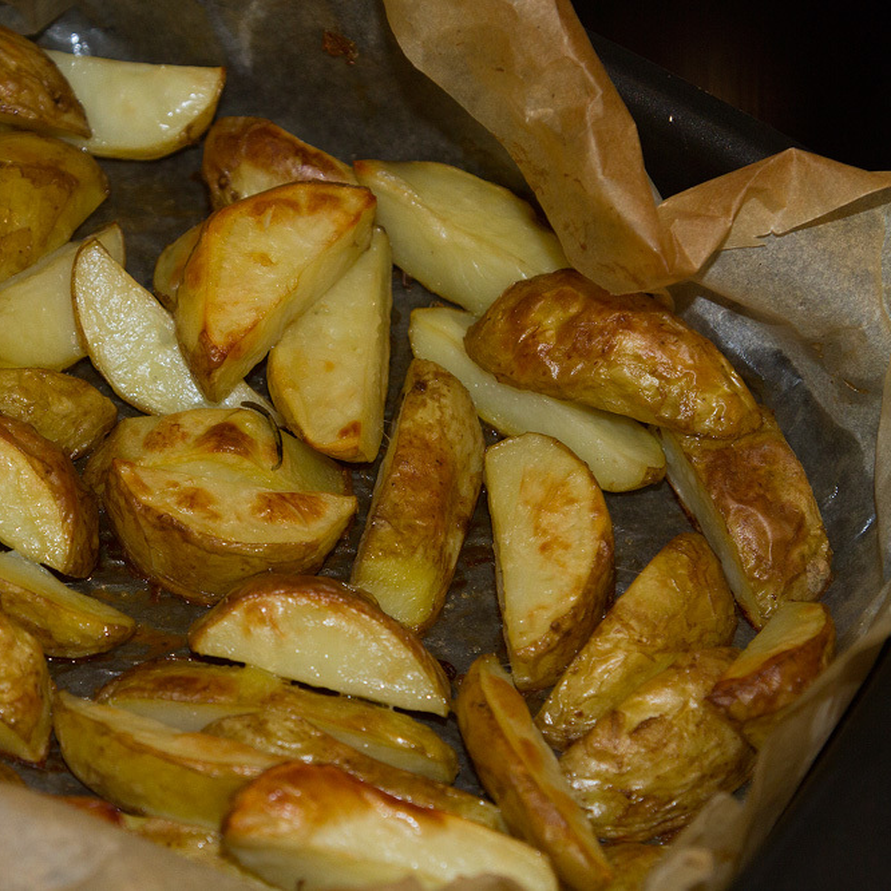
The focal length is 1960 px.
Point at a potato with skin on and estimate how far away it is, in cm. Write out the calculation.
Position in the image: (612, 355)
Edge pixels: (486, 312), (759, 411)
Size in the image = sqrt((759 - 486)**2 + (411 - 312)**2) = 290 px
Real size ~ 6.8 cm
Distance from the camera = focal length * real size / size in the image = 1960 * 6.8 / 290 = 46.0 cm
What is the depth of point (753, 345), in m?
0.497
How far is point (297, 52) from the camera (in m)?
0.546
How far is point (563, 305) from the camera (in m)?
0.467
